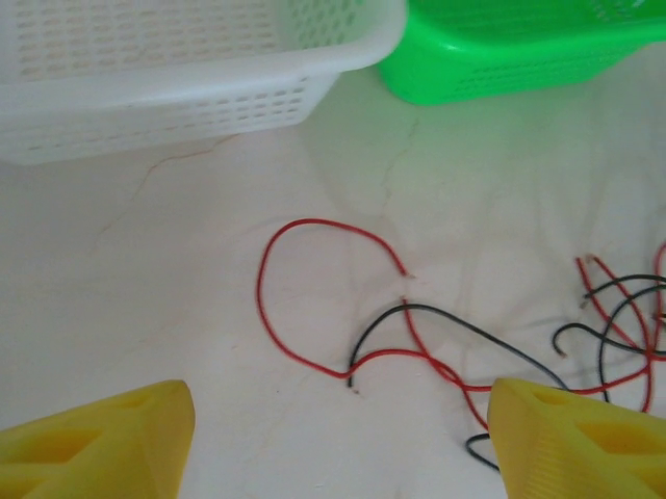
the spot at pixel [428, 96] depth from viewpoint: 29 cm
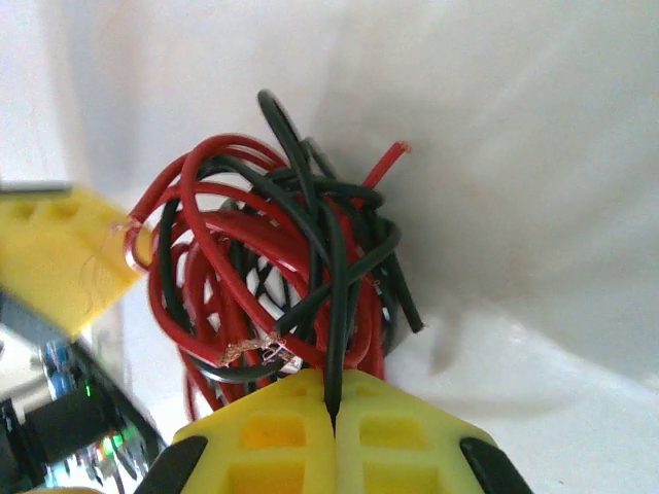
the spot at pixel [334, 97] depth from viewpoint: 12 cm
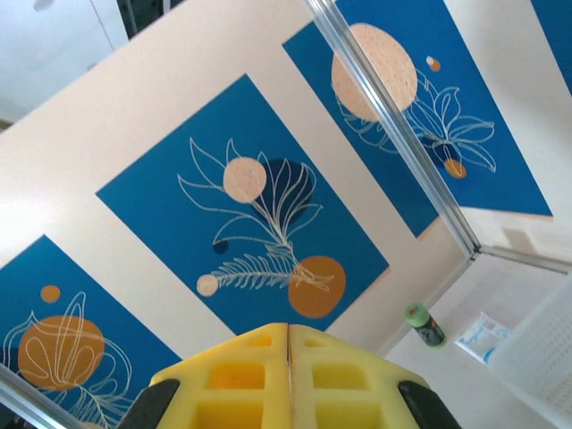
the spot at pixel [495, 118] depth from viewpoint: 67 cm
